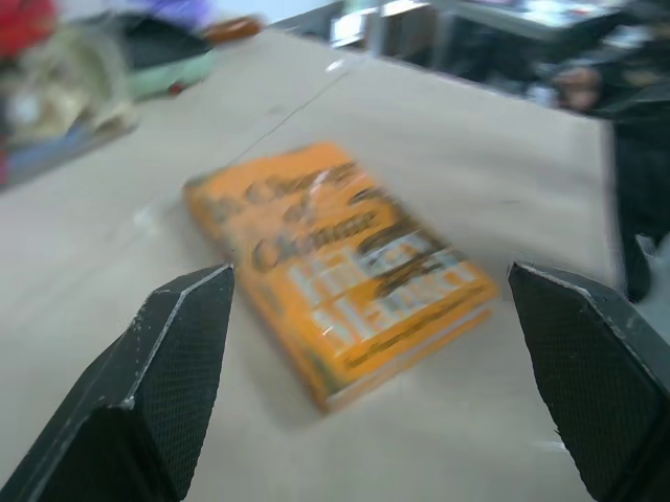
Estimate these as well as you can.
Comparing the point at 29,292 with the point at 178,233, the nearer to the camera is the point at 29,292.
Seen from the camera, the point at 361,213 lies further off than the point at 635,454 by about 0.291 metres.
As the crow flies, the point at 156,447 to the point at 596,359 is 0.071 metres.
The distance from the camera to the point at 253,27 is 0.659 metres.
